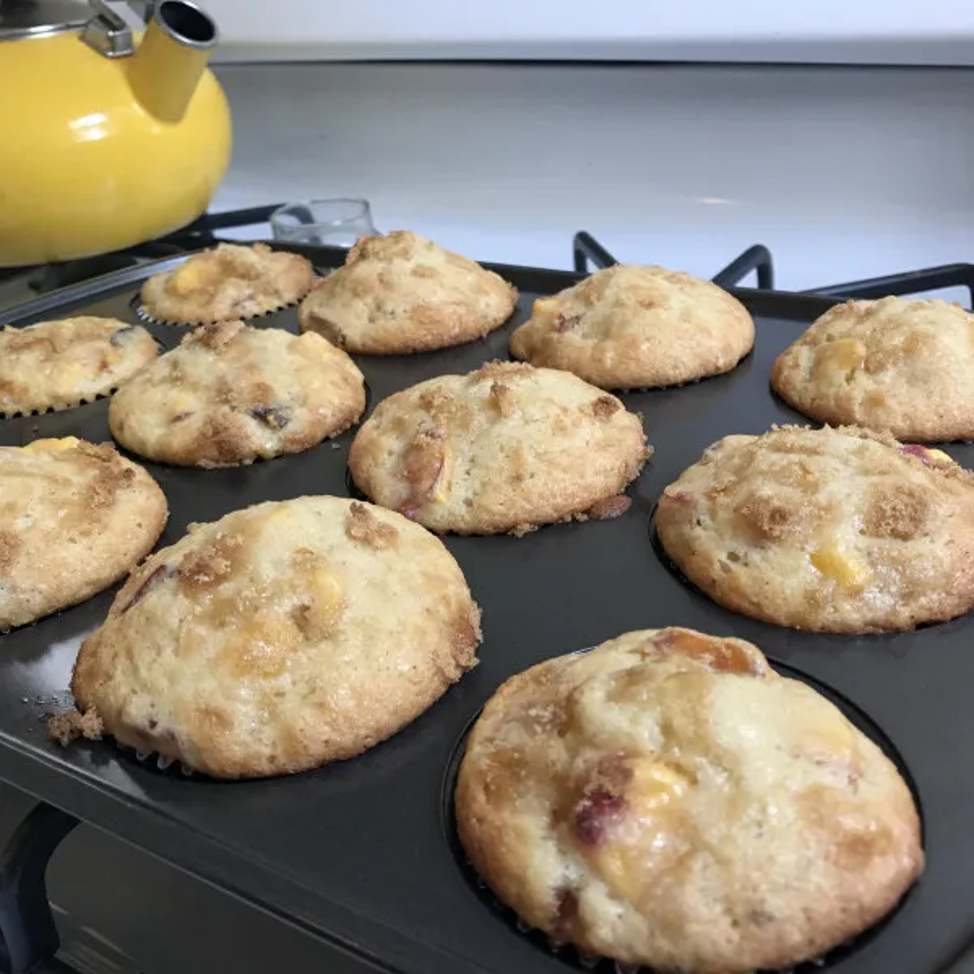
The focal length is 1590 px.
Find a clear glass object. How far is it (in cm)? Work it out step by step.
Position in the image: (323, 221)
Edge pixels: (271, 223), (370, 219)
Size in the image = √((370 − 271)² + (223 − 219)²) = 99 px
True size ≈ 5.0 cm
Distance = focal length × true size ÷ size in the image = 1590 × 5.0 ÷ 99 = 80.3 cm
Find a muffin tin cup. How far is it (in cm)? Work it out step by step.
Position in the image: (195, 325)
Edge pixels: (137, 317), (299, 304)
Size in the image = √((299 − 137)² + (317 − 304)²) = 163 px
True size ≈ 7.2 cm
Distance = focal length × true size ÷ size in the image = 1590 × 7.2 ÷ 163 = 70.2 cm
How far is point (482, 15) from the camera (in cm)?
73.7
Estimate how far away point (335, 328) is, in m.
0.655
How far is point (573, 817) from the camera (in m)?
0.433
